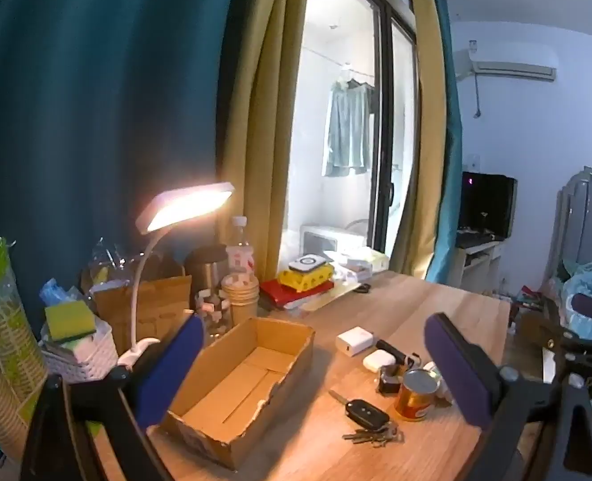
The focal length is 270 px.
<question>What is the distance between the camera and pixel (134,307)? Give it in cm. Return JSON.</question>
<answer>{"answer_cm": 31.7}</answer>
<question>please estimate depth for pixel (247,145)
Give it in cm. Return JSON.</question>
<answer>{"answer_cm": 58.5}</answer>
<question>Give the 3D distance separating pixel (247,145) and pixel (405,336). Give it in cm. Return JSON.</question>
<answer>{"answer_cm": 53.8}</answer>
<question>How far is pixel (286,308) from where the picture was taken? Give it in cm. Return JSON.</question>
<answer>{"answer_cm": 63.0}</answer>
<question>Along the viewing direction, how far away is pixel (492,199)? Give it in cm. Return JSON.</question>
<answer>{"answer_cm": 156.3}</answer>
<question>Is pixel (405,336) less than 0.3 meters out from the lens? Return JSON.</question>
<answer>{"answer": false}</answer>
